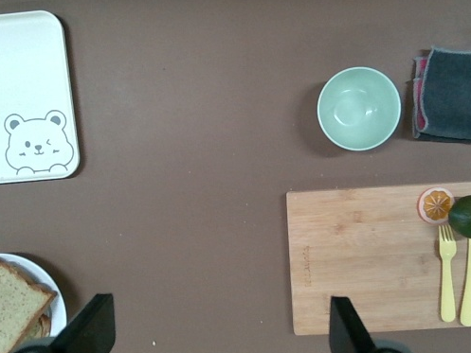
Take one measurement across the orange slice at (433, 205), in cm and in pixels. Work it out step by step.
Real size ≈ 5.8 cm
Edges: (427, 222), (441, 187)
Size in pixels = √((441 - 427)² + (222 - 187)²) = 38 px
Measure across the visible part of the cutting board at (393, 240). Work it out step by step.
Real size ≈ 23.6 cm
Edges: (390, 186), (399, 329)
Size in pixels = √((399 - 390)² + (329 - 186)²) = 143 px
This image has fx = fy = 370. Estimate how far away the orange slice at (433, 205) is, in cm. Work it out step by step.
Distance from the camera = focal length × real size / size in pixels = 370 × 5.8 / 38 = 56.5 cm
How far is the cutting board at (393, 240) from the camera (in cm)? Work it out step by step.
Distance from the camera = focal length × real size / size in pixels = 370 × 23.6 / 143 = 61.1 cm
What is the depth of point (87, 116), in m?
0.594
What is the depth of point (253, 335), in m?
0.617
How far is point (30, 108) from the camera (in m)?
0.592
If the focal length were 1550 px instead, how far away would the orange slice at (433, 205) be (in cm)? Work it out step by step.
Distance from the camera = focal length × real size / size in pixels = 1550 × 5.8 / 38 = 236.6 cm
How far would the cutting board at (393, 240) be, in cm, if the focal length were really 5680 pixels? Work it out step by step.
Distance from the camera = focal length × real size / size in pixels = 5680 × 23.6 / 143 = 937.4 cm
